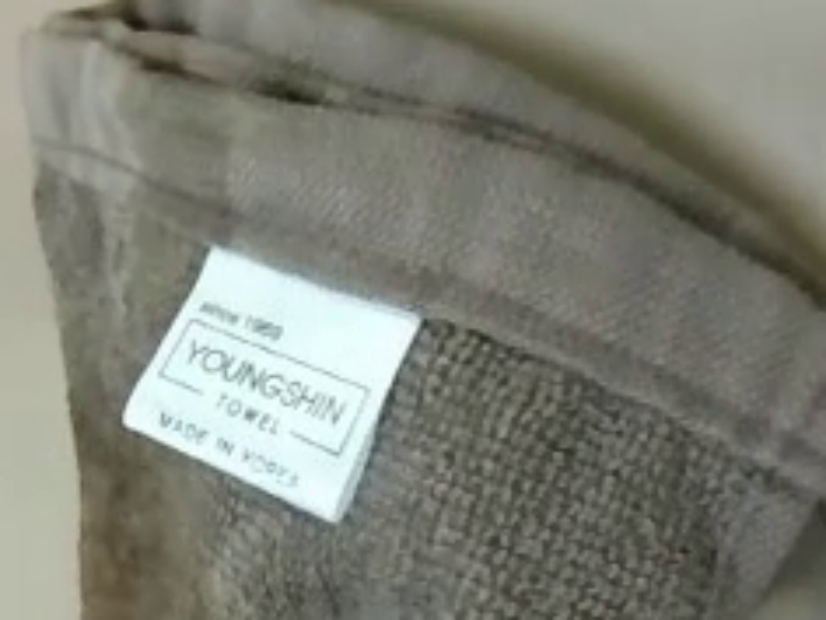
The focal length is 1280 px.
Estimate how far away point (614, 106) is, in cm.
15.4
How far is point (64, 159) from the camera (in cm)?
17.7
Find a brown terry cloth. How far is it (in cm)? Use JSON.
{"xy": [631, 408], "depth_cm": 12.5}
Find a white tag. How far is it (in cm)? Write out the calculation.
Pixel: (271, 373)
Opposite edges: (229, 472), (313, 283)
Size in pixels = sqrt((313 - 229)**2 + (472 - 283)**2) = 207 px
Actual size ~ 2.4 cm
Depth = focal length * actual size / size in pixels = 1280 * 2.4 / 207 = 14.8 cm
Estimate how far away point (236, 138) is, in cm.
15.4
